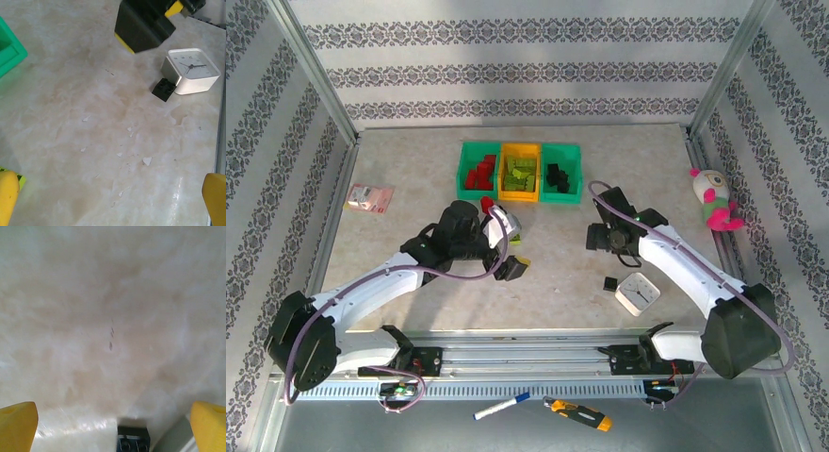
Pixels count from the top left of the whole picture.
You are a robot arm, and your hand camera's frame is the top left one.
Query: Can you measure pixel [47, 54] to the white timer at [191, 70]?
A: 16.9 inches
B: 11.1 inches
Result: B
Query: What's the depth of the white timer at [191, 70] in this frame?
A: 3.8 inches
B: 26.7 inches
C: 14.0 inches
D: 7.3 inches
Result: C
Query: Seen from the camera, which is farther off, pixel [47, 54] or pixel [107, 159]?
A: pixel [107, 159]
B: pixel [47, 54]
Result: B
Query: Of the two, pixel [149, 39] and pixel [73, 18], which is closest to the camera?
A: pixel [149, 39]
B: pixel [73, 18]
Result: A
